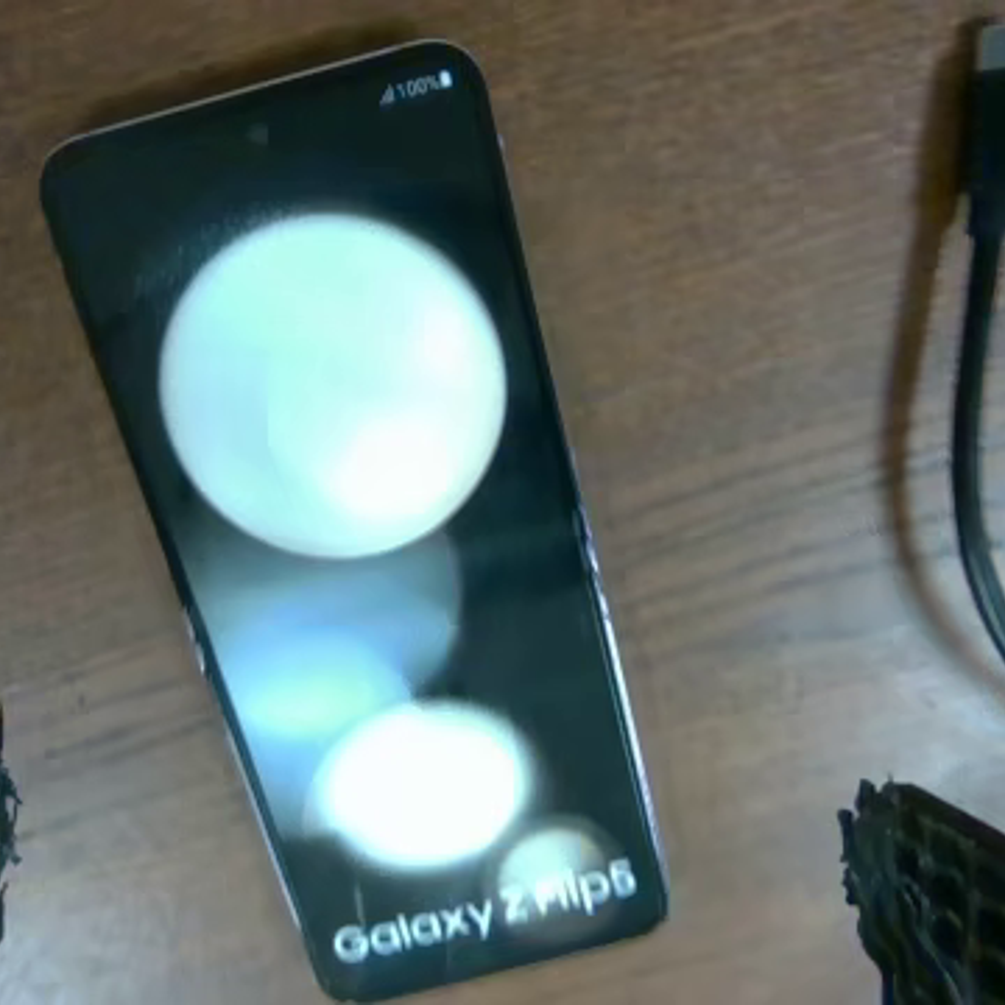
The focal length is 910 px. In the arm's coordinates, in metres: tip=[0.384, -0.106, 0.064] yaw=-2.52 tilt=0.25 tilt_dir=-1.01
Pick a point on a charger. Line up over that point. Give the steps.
Charger: at (975, 526)
Spot straight below the gripper: (436, 622)
Offset right in the picture ≈ 0.092 m
Offset up in the picture ≈ 0.017 m
Picture right, in the arm's axes = (cos(yaw), sin(yaw)) = (cos(-2.52), sin(-2.52)) = (-0.813, -0.582)
Picture up, in the arm's axes = (-sin(yaw), cos(yaw)) = (0.582, -0.813)
Move = offset right · picture right + offset up · picture up = 0.092 · (-0.813, -0.582) + 0.017 · (0.582, -0.813) = (-0.065, -0.067) m
Goal = tip + move = (0.384, -0.106) + (-0.065, -0.067) = (0.319, -0.173) m
Length of the move = √((-0.065)² + (-0.067)²) = 0.093 m
Already lined up (within 0.02 m)? 0.093 ≥ 0.02, so no
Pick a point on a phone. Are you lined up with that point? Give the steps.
Phone: at (350, 531)
Spot straight below the gripper: (436, 622)
Offset right in the picture ≈ -0.014 m
Offset up in the picture ≈ 0.016 m
Picture right, in the arm's axes = (cos(yaw), sin(yaw)) = (cos(-2.52), sin(-2.52)) = (-0.813, -0.582)
Picture up, in the arm's axes = (-sin(yaw), cos(yaw)) = (0.582, -0.813)
Move = offset right · picture right + offset up · picture up = -0.014 · (-0.813, -0.582) + 0.016 · (0.582, -0.813) = (0.021, -0.005) m
Goal = tip + move = (0.384, -0.106) + (0.021, -0.005) = (0.405, -0.111) m
Length of the move = √(0.021² + (-0.005)²) = 0.022 m
Lined up (within 0.02 m)? 0.022 ≥ 0.02, so no
